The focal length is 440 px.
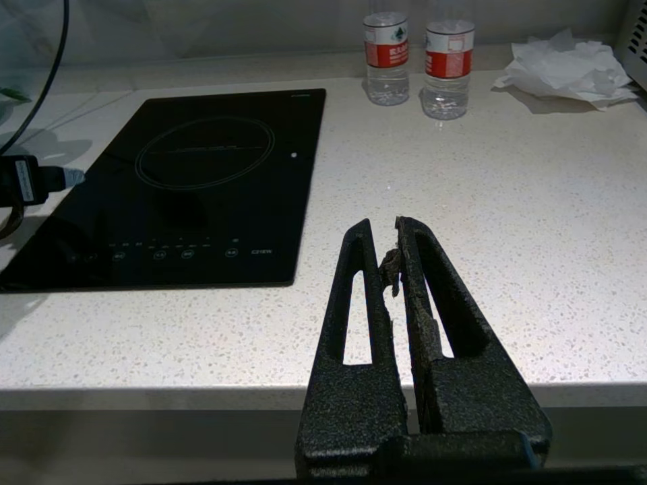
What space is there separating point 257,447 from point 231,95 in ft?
1.760

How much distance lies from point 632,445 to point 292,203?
16.48 inches

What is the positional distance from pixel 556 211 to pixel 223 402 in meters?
0.375

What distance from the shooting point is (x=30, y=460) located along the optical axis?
53.1 centimetres

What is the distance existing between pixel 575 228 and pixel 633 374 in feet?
0.535

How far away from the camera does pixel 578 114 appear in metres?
0.578

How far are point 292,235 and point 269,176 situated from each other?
0.119m

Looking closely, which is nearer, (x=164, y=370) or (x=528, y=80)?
(x=164, y=370)

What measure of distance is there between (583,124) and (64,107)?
819mm

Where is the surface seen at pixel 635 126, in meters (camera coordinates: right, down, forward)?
(0.414, -0.154, 0.539)

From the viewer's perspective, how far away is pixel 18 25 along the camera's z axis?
0.755m

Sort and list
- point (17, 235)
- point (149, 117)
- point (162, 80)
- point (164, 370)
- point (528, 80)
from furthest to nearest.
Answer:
1. point (162, 80)
2. point (149, 117)
3. point (528, 80)
4. point (17, 235)
5. point (164, 370)

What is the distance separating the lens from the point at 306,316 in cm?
38.3

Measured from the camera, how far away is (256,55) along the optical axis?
29.68 inches

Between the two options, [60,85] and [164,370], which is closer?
[164,370]

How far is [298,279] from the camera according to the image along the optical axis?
416mm

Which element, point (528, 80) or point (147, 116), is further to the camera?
point (147, 116)

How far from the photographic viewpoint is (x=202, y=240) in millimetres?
468

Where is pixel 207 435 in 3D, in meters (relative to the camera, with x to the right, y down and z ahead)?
(-0.111, 0.187, 0.430)

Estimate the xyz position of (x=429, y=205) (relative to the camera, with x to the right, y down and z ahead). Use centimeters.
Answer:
(11.8, -4.1, 47.2)

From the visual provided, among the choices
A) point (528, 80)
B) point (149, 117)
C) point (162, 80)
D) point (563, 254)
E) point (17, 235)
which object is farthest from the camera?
point (162, 80)

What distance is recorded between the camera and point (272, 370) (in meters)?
0.350

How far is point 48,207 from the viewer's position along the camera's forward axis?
1.792 ft
